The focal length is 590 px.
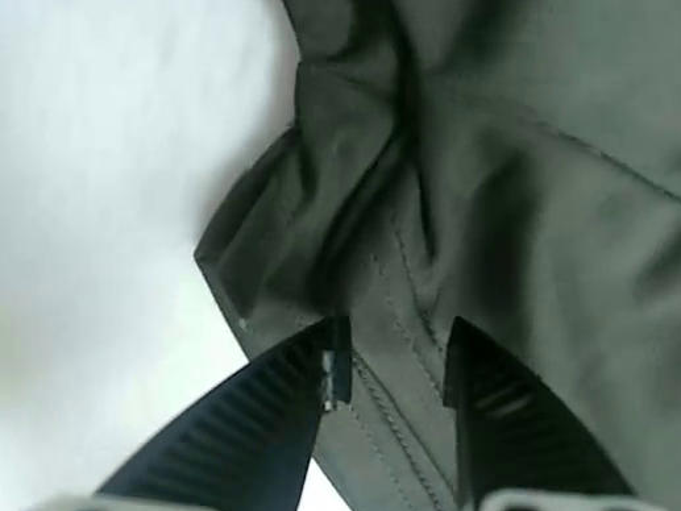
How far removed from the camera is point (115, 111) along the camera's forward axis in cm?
12.1

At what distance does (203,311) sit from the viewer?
136 mm

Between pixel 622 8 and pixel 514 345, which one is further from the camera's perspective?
pixel 514 345

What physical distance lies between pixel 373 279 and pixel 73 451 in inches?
3.42

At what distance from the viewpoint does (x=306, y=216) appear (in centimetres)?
12.2

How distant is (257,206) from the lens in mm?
123

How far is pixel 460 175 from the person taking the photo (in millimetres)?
120

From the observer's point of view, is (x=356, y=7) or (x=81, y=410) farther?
(x=81, y=410)

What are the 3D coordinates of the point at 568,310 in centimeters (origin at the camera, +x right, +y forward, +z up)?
(5.0, 12.8, -1.2)

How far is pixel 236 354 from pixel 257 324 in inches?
0.52

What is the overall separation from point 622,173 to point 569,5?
0.035 meters

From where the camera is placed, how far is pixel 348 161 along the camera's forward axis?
11.8cm

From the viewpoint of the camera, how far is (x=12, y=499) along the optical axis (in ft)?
0.513

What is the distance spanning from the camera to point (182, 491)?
0.083 m

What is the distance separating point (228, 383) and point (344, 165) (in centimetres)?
4.7

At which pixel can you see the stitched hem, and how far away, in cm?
(402, 451), 14.3 cm

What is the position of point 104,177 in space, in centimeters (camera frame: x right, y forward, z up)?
(-4.8, 12.6, 1.6)
